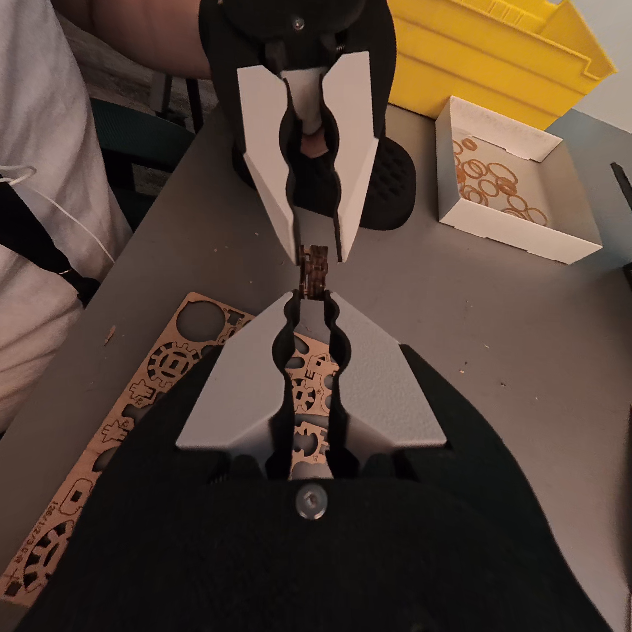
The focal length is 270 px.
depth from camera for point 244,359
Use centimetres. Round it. 9 centimetres.
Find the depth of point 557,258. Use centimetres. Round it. 30 centimetres.
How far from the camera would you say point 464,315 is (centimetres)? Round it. 24 centimetres.
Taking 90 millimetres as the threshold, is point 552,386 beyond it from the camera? Yep.
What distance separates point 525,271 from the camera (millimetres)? 287 millimetres.
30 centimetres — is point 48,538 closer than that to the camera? Yep.
